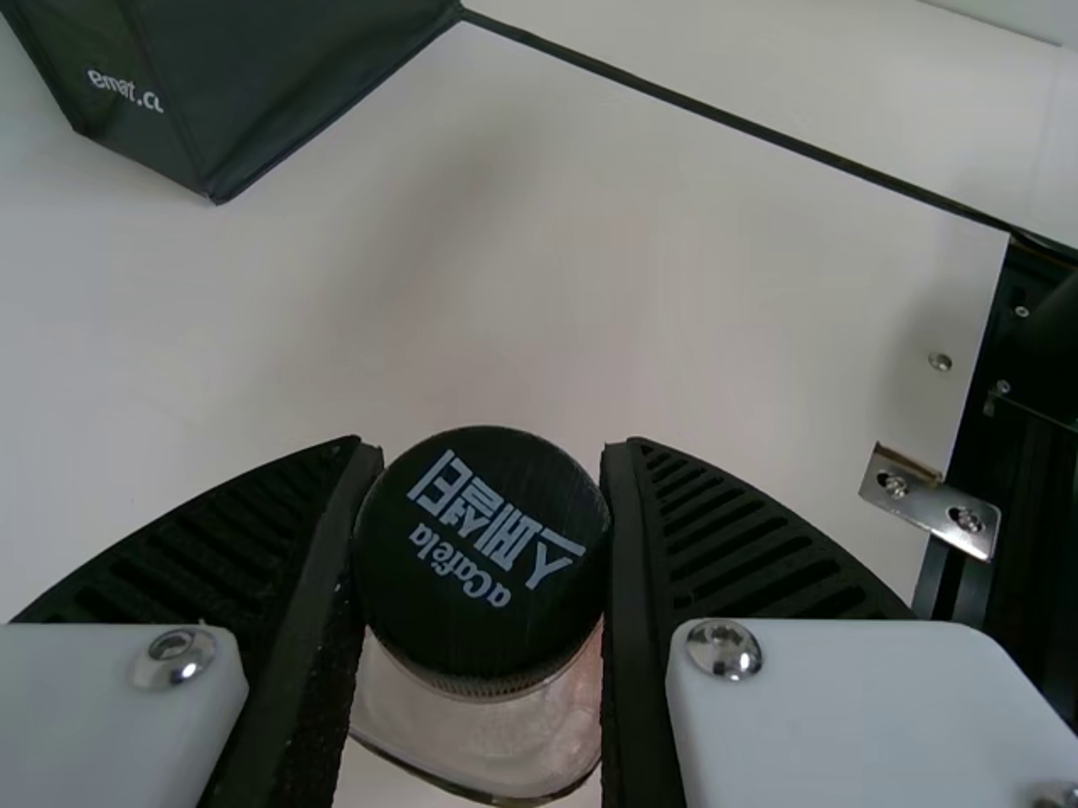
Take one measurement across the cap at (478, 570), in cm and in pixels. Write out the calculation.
Physical size ≈ 4.0 cm
Edges: (473, 694), (486, 426)
Size in pixels = √((486 - 473)² + (694 - 426)²) = 268 px
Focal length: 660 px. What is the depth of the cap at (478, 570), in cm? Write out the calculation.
Distance from the camera = focal length · physical size / size in pixels = 660 · 4.0 / 268 = 9.9 cm
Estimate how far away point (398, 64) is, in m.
0.510
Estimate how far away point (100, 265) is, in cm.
38.8
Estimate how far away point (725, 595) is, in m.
0.083
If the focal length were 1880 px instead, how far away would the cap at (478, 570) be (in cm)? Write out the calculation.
Distance from the camera = focal length · physical size / size in pixels = 1880 · 4.0 / 268 = 28.1 cm
